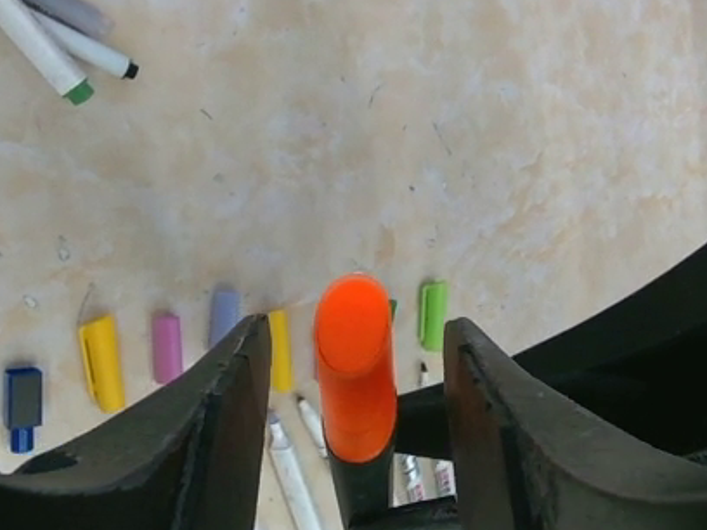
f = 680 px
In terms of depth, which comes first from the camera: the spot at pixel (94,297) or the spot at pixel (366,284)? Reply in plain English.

For the spot at pixel (94,297) versus the spot at pixel (366,284), closer to the camera is the spot at pixel (366,284).

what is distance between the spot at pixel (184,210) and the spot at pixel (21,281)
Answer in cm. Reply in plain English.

As the crow flies, the spot at pixel (184,210) to the spot at pixel (21,281) is 7.7 centimetres.

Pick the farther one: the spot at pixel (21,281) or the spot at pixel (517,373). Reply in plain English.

Out of the spot at pixel (21,281) and the spot at pixel (517,373), the one further from the camera is the spot at pixel (21,281).

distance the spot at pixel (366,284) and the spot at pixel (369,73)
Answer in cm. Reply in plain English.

The estimated distance from the spot at pixel (369,73) to the spot at pixel (366,284) is 26.2 centimetres.

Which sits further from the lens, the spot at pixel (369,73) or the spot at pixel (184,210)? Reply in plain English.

Of the spot at pixel (184,210) and the spot at pixel (369,73), the more distant from the viewpoint is the spot at pixel (369,73).

